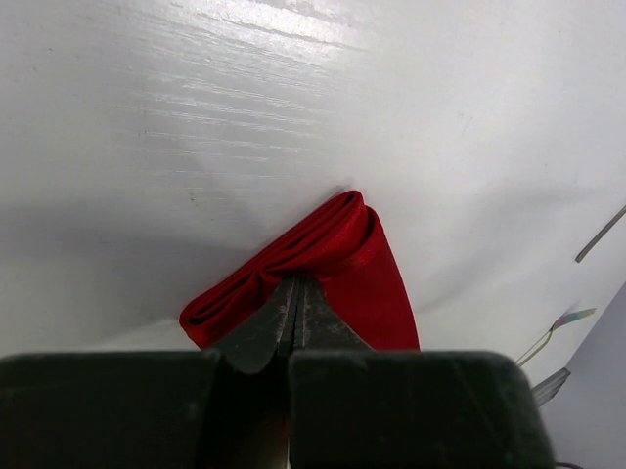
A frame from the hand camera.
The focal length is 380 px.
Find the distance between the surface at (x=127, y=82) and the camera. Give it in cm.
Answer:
9.1 cm
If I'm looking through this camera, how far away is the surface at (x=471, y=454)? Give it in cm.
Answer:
2.9 cm
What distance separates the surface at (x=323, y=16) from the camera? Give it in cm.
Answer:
11.0 cm
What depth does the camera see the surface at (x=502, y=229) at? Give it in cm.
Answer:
25.1 cm
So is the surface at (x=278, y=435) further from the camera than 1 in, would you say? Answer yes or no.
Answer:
yes
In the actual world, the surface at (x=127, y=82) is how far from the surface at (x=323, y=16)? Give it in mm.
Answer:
58 mm
